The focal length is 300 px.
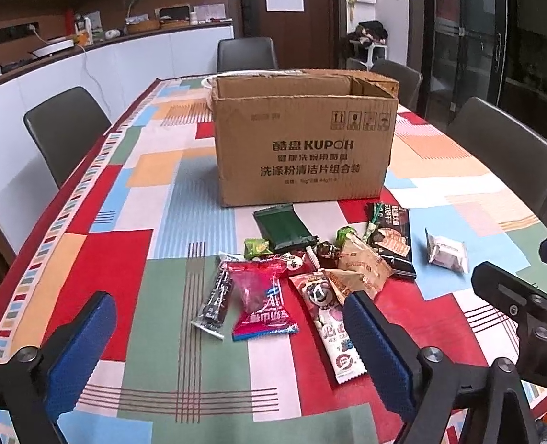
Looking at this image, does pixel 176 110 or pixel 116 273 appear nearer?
pixel 116 273

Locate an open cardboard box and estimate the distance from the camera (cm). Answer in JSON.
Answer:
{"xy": [305, 139], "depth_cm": 33.5}

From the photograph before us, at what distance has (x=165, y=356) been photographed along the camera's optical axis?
0.223 m

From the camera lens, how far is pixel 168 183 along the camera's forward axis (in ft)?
1.442

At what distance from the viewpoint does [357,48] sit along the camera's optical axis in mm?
2027

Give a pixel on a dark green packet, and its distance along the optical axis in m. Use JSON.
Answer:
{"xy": [280, 226], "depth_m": 0.346}

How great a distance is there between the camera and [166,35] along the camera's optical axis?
64.65 inches

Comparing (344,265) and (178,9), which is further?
(178,9)

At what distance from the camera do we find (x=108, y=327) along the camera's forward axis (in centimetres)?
9.7

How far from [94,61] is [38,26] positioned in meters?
0.567

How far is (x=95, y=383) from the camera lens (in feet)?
0.622

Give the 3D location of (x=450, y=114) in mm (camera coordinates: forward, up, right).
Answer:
(1587, 678, 1188)

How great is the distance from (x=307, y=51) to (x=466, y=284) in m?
2.552

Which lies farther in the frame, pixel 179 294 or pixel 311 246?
pixel 311 246

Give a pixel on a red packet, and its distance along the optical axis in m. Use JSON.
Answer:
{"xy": [261, 297], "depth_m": 0.249}

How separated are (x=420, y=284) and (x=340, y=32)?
2464mm

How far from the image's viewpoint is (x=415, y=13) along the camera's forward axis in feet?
4.794

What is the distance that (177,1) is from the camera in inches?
66.49

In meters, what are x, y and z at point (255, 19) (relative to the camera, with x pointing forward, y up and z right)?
(2.054, 1.695, -0.095)

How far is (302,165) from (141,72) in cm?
198.1
